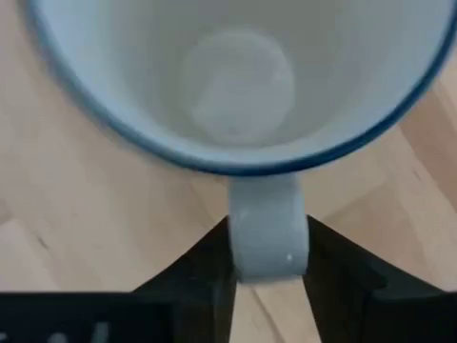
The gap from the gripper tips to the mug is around 0.08 m.
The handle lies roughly 0.02 m from the fingertips.
